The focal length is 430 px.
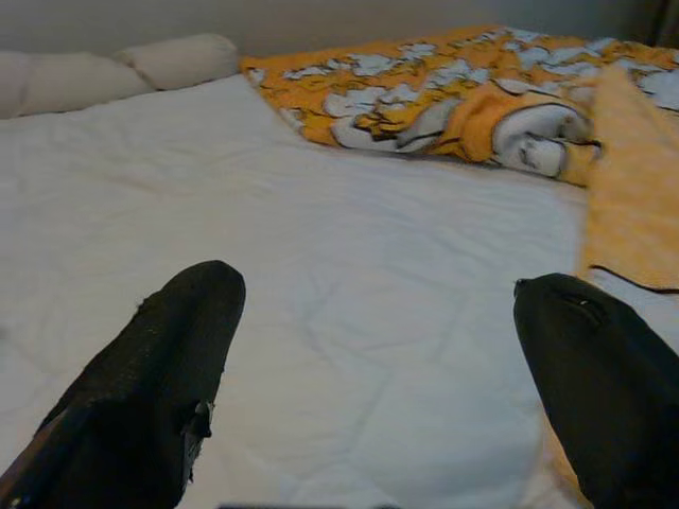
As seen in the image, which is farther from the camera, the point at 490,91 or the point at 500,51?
the point at 500,51

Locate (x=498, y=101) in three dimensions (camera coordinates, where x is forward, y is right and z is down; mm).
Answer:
(608, 218, -214)

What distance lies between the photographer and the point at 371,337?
39.1 centimetres

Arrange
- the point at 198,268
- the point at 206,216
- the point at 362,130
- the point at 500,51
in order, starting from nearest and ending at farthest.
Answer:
the point at 198,268 → the point at 206,216 → the point at 362,130 → the point at 500,51

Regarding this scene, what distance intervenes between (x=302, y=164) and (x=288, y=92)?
0.366m

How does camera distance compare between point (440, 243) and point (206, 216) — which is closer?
point (440, 243)

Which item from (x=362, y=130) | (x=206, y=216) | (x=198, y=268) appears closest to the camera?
(x=198, y=268)

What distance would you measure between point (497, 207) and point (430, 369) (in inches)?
10.30

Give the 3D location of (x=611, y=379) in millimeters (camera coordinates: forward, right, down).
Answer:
(68, 42, 20)

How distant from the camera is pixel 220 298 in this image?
87mm

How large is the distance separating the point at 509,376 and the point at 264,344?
0.690 ft

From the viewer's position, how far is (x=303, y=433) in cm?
32.7

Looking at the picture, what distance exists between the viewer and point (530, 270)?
1.432 feet

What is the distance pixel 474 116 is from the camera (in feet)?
1.998

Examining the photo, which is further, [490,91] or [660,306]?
[490,91]

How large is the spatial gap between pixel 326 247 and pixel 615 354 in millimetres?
443

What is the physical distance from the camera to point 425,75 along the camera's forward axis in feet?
3.200

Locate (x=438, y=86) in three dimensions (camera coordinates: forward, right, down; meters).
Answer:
(0.905, 0.200, -0.348)

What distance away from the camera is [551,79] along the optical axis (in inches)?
35.30

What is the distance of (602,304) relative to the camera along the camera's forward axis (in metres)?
0.077

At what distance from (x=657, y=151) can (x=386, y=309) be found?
345 millimetres

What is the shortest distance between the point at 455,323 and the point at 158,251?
1.174 feet

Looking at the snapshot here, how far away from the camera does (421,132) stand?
25.27 inches
